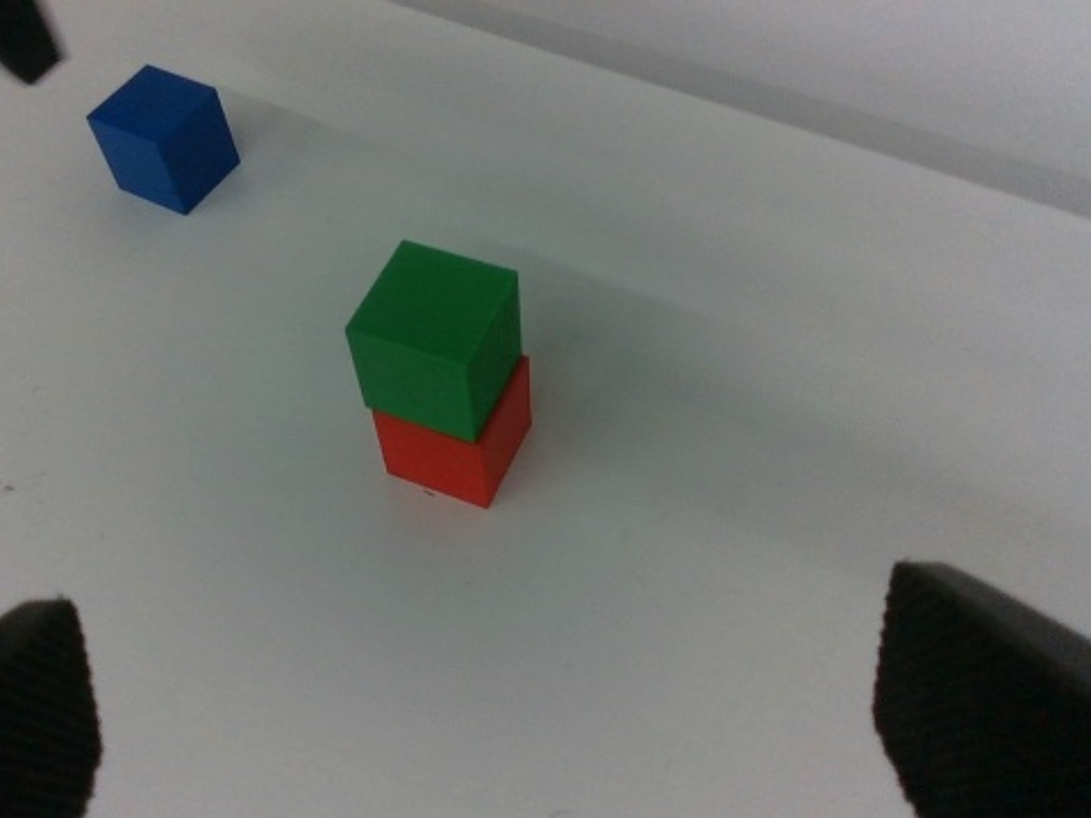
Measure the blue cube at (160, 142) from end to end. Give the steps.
Actual size ≈ 7.5 cm
Endpoints: (119, 184), (214, 89)
Size in the image = √((214 − 119)² + (184 − 89)²) = 134 px
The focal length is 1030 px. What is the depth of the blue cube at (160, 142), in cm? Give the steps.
Depth = focal length × actual size ÷ size in the image = 1030 × 7.5 ÷ 134 = 57.6 cm
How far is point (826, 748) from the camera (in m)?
0.38
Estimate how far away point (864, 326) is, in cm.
48.7
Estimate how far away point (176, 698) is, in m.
0.41
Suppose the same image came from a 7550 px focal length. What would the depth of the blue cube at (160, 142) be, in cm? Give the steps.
Depth = focal length × actual size ÷ size in the image = 7550 × 7.5 ÷ 134 = 422.6 cm
